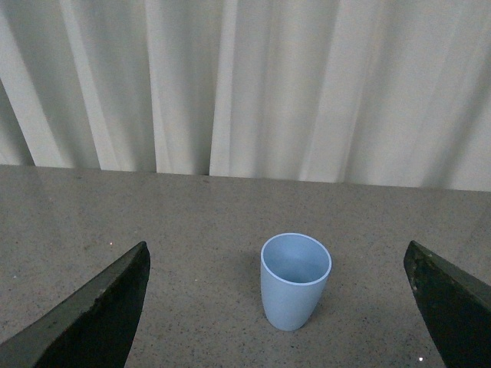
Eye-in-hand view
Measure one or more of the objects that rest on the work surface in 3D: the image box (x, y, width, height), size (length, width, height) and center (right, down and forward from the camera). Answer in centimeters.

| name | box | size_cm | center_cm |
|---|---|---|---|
| light blue cup | [261, 233, 70, 98] | [7.9, 7.8, 10.3] | [5.7, 12.6, 37.0] |

